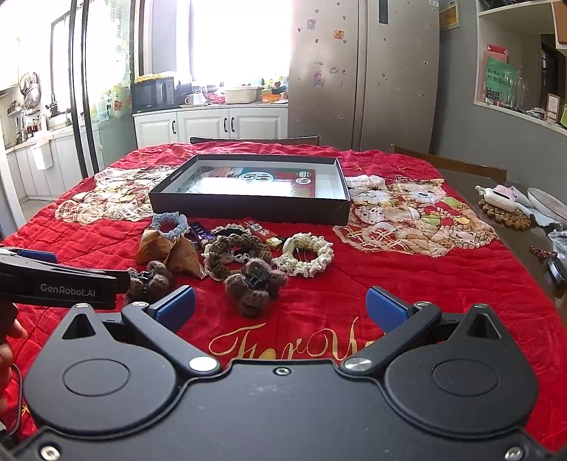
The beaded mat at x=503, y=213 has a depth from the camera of 44.8 cm.
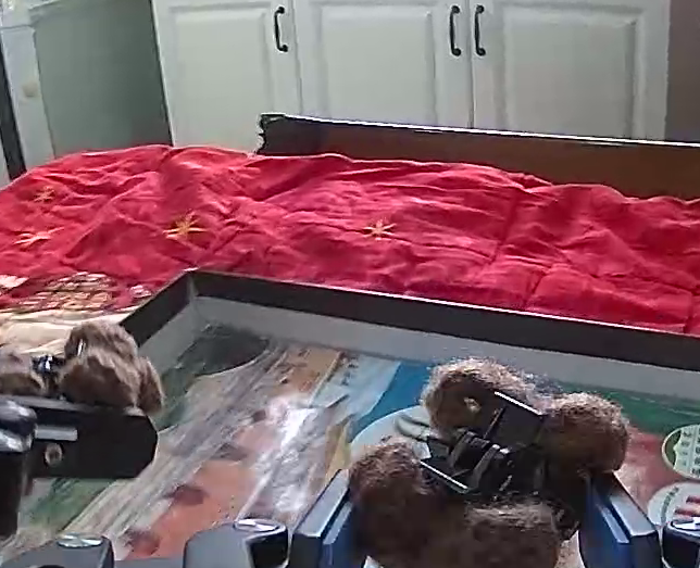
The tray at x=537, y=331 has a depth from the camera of 32.5 cm.
